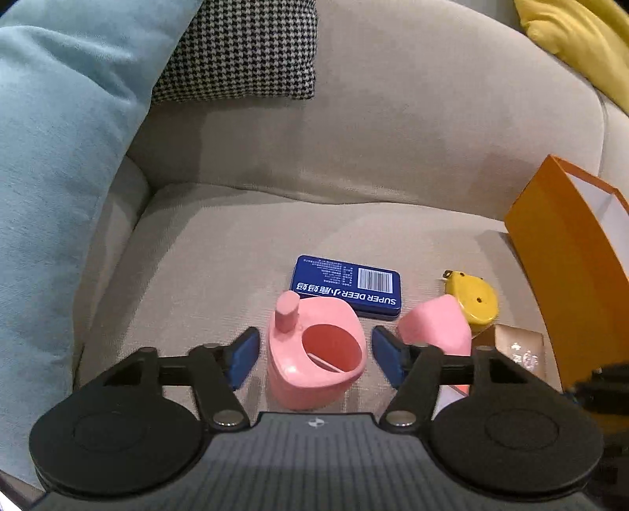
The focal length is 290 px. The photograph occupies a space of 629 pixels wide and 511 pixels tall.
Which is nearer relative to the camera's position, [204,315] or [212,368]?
[212,368]

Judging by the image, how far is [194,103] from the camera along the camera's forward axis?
0.27m

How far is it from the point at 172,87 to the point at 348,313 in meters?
0.26

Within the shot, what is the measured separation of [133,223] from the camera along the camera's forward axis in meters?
0.30

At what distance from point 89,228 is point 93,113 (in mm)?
70

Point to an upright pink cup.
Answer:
(315, 354)

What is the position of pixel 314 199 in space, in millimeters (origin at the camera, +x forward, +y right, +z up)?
(350, -6, 76)

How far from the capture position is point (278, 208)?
0.31 meters

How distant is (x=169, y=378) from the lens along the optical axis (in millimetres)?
78

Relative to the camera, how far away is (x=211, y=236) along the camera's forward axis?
0.895 ft

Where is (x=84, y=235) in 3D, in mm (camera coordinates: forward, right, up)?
(132, -140, 16)

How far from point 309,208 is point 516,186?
0.30m

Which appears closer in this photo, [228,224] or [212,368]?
[212,368]

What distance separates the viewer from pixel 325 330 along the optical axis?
14.4cm

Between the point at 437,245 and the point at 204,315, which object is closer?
the point at 204,315

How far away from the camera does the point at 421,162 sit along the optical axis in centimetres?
32.5

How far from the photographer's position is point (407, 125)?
298mm

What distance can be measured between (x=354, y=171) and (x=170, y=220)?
0.718ft
